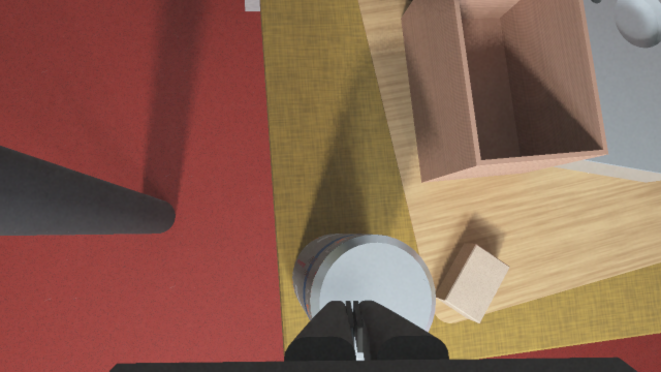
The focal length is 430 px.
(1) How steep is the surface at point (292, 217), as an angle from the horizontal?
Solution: 0°.
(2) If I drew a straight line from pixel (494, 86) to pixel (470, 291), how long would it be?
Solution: 17.5 centimetres.
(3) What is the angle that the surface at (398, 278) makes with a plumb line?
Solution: 90°.
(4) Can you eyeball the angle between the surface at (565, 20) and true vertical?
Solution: 0°.
